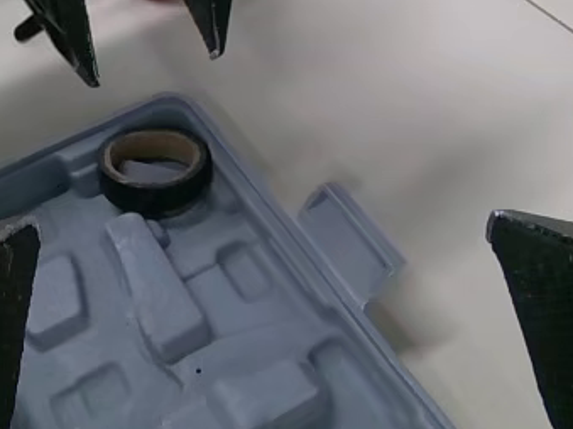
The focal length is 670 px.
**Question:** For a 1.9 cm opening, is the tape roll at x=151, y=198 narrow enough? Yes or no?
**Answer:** no

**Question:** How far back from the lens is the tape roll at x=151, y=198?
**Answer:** 247 mm

